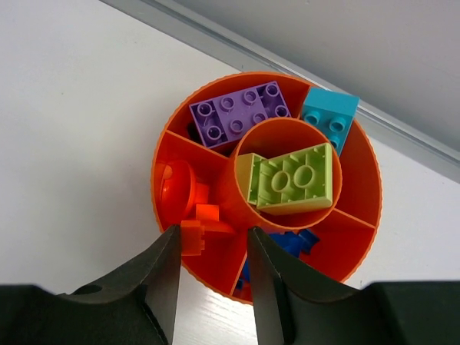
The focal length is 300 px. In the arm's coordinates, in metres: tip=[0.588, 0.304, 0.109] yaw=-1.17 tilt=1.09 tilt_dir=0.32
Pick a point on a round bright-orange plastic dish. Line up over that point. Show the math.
Round bright-orange plastic dish: pixel (346, 227)
Spot straight below the gripper: (202, 238)
Error right in the picture ≈ 0.099 m
Error up in the picture ≈ 0.008 m
Picture right, in the arm's axes = (cos(yaw), sin(yaw)) = (cos(-1.17), sin(-1.17)) = (0.390, -0.921)
Picture up, in the arm's axes = (-sin(yaw), cos(yaw)) = (0.921, 0.390)
Move = error right × picture right + error up × picture up = 0.099 × (0.390, -0.921) + 0.008 × (0.921, 0.390) = (0.046, -0.088) m
Goal = tip + move = (0.588, 0.304) + (0.046, -0.088) = (0.634, 0.216) m
Length of the move = √(0.046² + (-0.088)²) = 0.099 m
Already lined up (within 0.02 m)? 0.099 ≥ 0.02, so no
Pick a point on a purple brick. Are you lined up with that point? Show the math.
Purple brick: pixel (223, 118)
Spot straight below the gripper: (202, 238)
Error right in the picture ≈ 0.010 m
Error up in the picture ≈ 0.074 m
Picture right, in the arm's axes = (cos(yaw), sin(yaw)) = (cos(-1.17), sin(-1.17)) = (0.390, -0.921)
Picture up, in the arm's axes = (-sin(yaw), cos(yaw)) = (0.921, 0.390)
Move = error right × picture right + error up × picture up = 0.010 × (0.390, -0.921) + 0.074 × (0.921, 0.390) = (0.072, 0.020) m
Goal = tip + move = (0.588, 0.304) + (0.072, 0.020) = (0.660, 0.324) m
Length of the move = √(0.072² + 0.020²) = 0.075 m
Lined up (within 0.02 m)? 0.075 ≥ 0.02, so no
